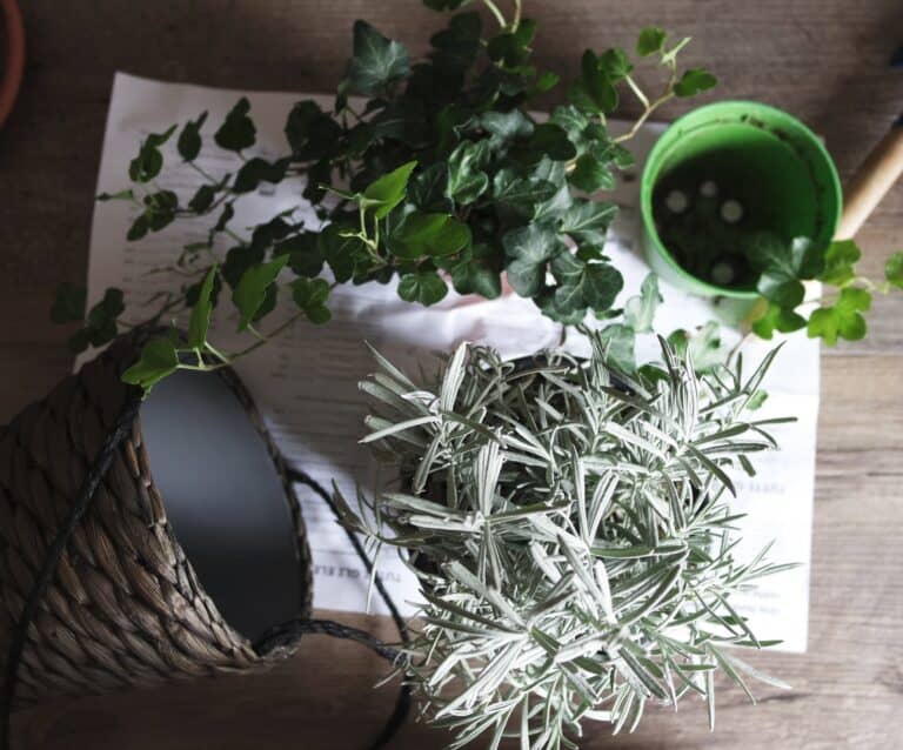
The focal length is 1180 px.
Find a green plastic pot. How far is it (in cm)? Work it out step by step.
Pixel: (747, 169)
Opposite edges: (641, 198), (831, 162)
Apparent size = sqrt((831 - 641)**2 + (198 - 162)**2) = 193 px
True size ~ 10.7 cm
Distance = focal length * true size / apparent size = 1180 * 10.7 / 193 = 65.4 cm
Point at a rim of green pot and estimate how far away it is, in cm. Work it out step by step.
Pixel: (670, 144)
Opposite edges: (651, 242), (800, 120)
Apparent size = sqrt((800 - 651)**2 + (242 - 120)**2) = 193 px
True size ~ 10.4 cm
Distance = focal length * true size / apparent size = 1180 * 10.4 / 193 = 63.6 cm
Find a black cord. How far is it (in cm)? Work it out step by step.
Pixel: (356, 547)
Opposite edges: (293, 467), (408, 641)
Apparent size = sqrt((408 - 293)**2 + (641 - 467)**2) = 209 px
True size ~ 11.7 cm
Distance = focal length * true size / apparent size = 1180 * 11.7 / 209 = 66.1 cm
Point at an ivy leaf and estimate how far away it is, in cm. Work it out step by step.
Pixel: (201, 312)
Opposite edges: (193, 348), (212, 266)
Apparent size = sqrt((212 - 193)**2 + (348 - 266)**2) = 84 px
True size ~ 3.5 cm
Distance = focal length * true size / apparent size = 1180 * 3.5 / 84 = 49.2 cm
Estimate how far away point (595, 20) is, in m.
0.699
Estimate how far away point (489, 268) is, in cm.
57.1
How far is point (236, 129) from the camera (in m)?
0.614
